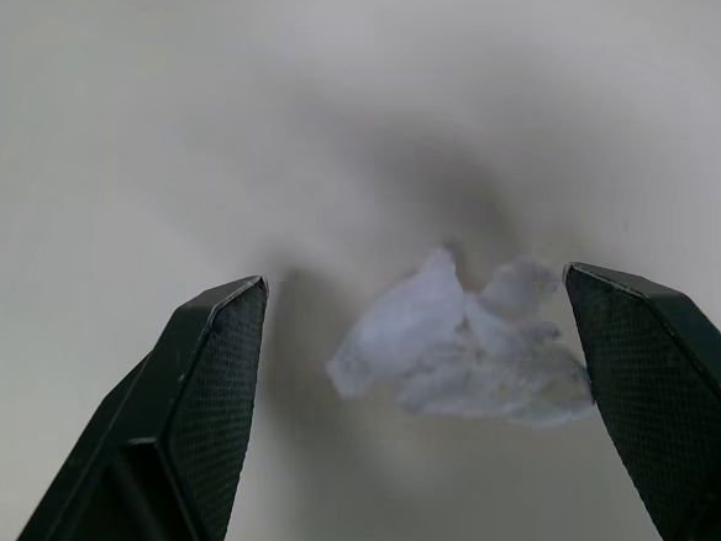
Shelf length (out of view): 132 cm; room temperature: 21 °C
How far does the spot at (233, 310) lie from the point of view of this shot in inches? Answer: Around 3.2 in
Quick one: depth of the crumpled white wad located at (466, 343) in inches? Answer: Around 4.3 in
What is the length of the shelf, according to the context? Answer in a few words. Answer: 132 cm
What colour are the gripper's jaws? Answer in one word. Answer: Black
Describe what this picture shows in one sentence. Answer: A crumpled white wad, possibly tissue, sits on a plain pale surface between the two dark jaws of a gripper.
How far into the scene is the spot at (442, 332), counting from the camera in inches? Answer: Around 4.4 in
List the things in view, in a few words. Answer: Two gripper jaws, a crumpled wad, a plain surface
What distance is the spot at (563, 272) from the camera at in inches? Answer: Around 4.5 in
